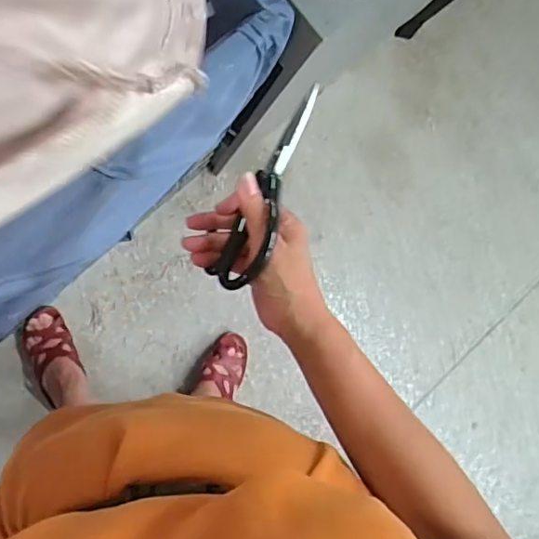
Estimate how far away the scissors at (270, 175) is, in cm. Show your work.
Edge pixels: (319, 87), (218, 281)
Real size parallel to the image plane: about 18.2 cm
Size in the image = sqrt((319 - 218)^2 + (281 - 87)^2) = 219 px
Focal length: about 560 px
Distance from the camera = focal length * real size / size in the image = 560 * 18.2 / 219 = 46.5 cm
